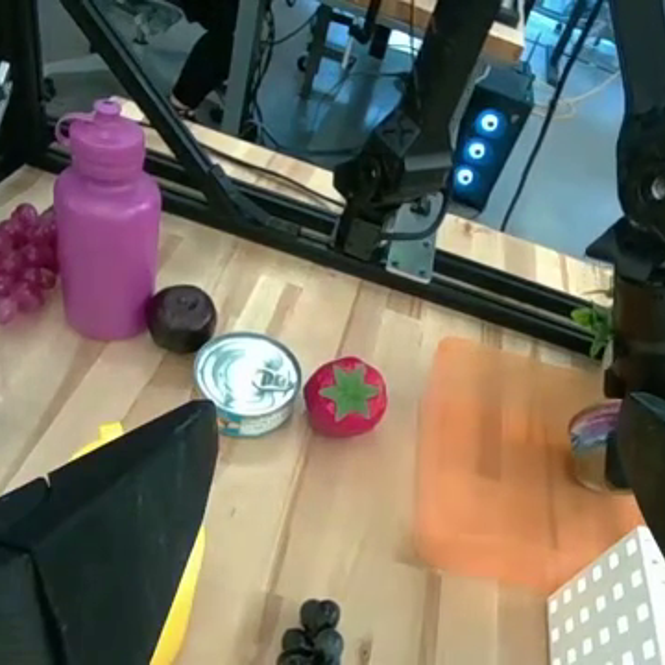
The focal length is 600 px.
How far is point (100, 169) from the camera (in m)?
0.40
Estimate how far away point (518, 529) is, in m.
0.49
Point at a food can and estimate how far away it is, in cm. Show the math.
Position in the image: (244, 366)
Opposite edges: (228, 334), (274, 429)
Size in pixels = √((274 − 228)² + (429 − 334)²) = 106 px
Real size ≈ 8.7 cm
Depth = focal length × real size ÷ size in pixels = 600 × 8.7 ÷ 106 = 49.2 cm
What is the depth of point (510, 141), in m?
2.30
